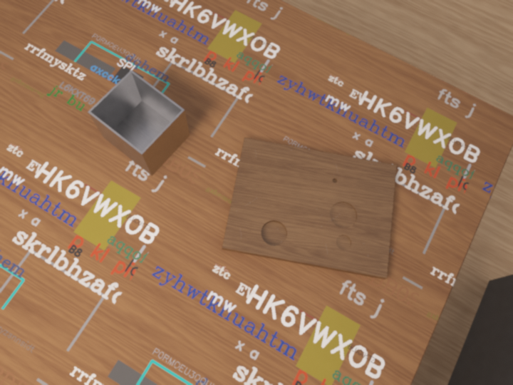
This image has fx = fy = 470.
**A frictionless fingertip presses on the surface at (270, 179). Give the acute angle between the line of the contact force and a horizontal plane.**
90 degrees.

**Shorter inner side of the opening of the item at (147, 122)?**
7.2 centimeters.

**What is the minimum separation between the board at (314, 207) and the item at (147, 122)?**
7.5 centimeters.

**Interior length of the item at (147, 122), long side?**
8.4 centimeters.

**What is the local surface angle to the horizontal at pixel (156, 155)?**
90 degrees.

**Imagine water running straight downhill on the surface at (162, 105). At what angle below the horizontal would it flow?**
90 degrees.

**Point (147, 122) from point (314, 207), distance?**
25.8 centimeters.

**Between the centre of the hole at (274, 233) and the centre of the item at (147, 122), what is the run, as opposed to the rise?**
22.1 centimeters.

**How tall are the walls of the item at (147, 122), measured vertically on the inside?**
7.1 centimeters.

